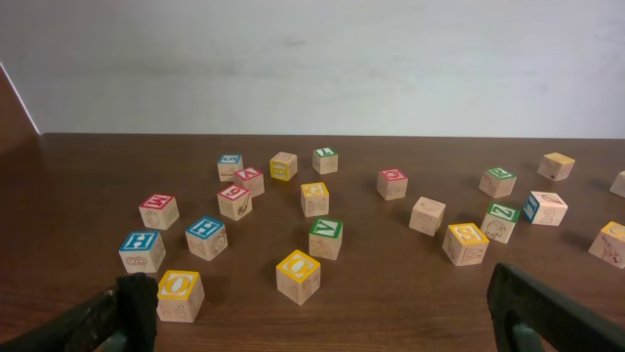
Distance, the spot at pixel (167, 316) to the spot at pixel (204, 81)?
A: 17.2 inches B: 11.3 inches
A
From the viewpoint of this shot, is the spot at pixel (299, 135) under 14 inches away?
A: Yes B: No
B
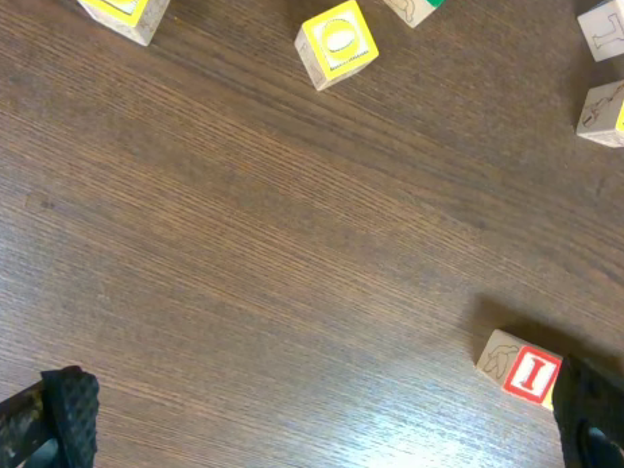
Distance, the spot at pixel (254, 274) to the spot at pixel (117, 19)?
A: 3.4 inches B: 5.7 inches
B
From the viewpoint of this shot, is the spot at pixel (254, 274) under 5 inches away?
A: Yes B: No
B
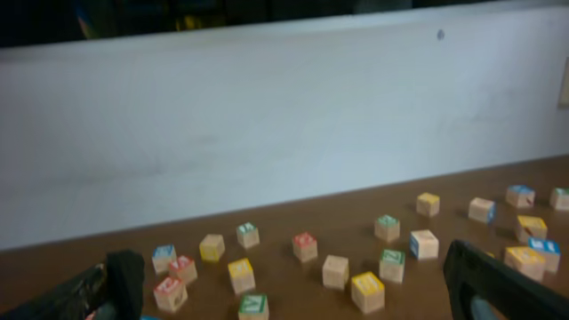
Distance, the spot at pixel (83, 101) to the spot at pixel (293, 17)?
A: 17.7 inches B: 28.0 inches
A
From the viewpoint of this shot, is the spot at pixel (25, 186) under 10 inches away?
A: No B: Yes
A
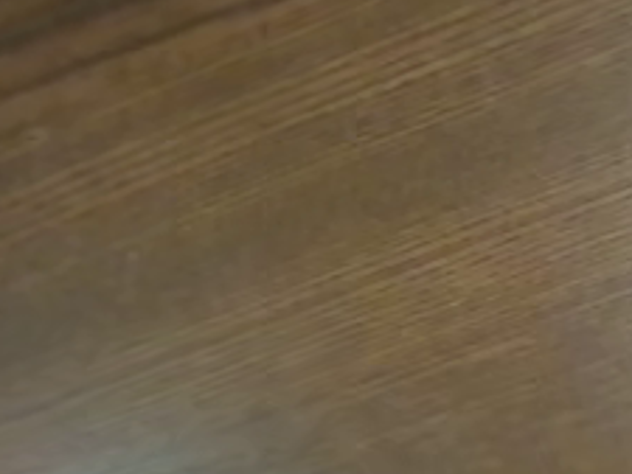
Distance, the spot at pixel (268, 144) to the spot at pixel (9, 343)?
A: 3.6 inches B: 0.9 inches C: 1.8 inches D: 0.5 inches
A
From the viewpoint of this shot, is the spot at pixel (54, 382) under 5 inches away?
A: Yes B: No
B
